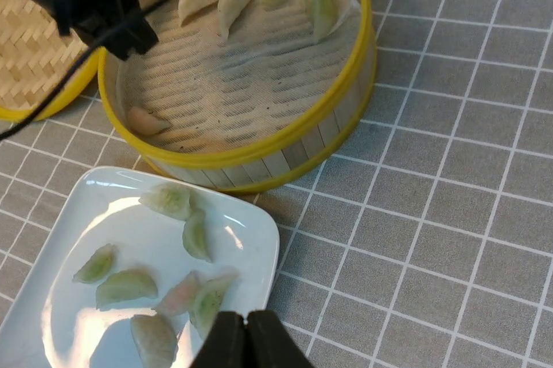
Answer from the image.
The pale green dumpling at <128, 285>: how wide?
2.8 cm.
How long is the pale green dumpling at <128, 285> physically?
5.7 cm.
Along the viewing direction, how far away is the pale green dumpling at <128, 285>?
47.6 cm.
